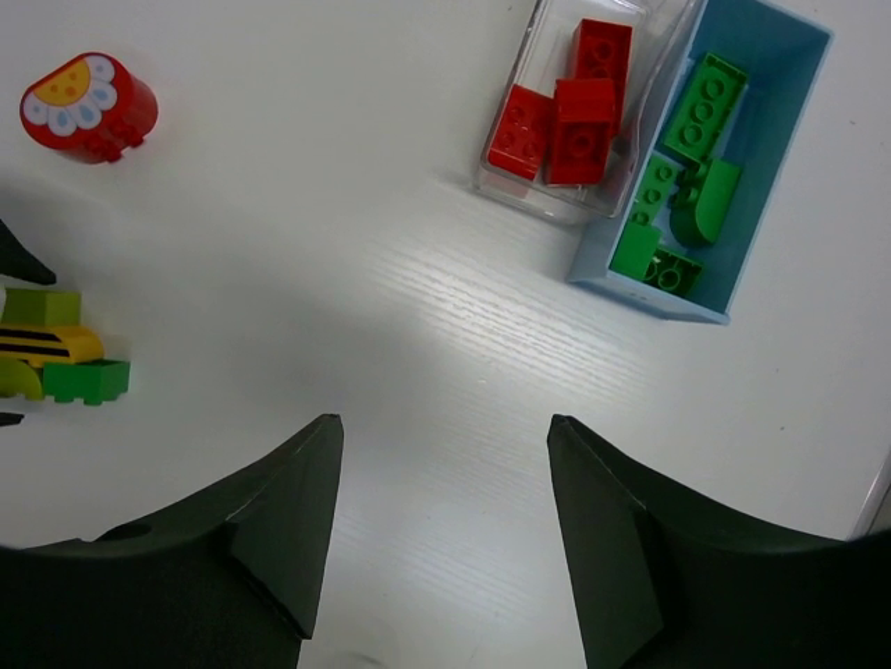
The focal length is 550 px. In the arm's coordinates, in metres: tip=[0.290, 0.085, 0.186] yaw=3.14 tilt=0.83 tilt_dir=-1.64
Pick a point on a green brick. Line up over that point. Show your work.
Green brick: pixel (29, 307)
Spot straight below the gripper: (426, 365)
Error right in the image ≈ -0.220 m
Error up in the image ≈ 0.039 m
Image right, in the arm's axes = (cos(yaw), sin(yaw)) = (cos(3.14), sin(3.14)) = (-1.000, 0.002)
Image up, in the arm's axes = (-sin(yaw), cos(yaw)) = (-0.002, -1.000)
Move = error right * image right + error up * image up = -0.220 * (-1.000, 0.002) + 0.039 * (-0.002, -1.000) = (0.220, -0.039) m
Goal = tip + move = (0.290, 0.085) + (0.220, -0.039) = (0.510, 0.046) m
Distance to move = sqrt(0.220^2 + (-0.039)^2) = 0.223 m
Lined up to begin with (within 0.02 m)? 0.223 >= 0.02, so no
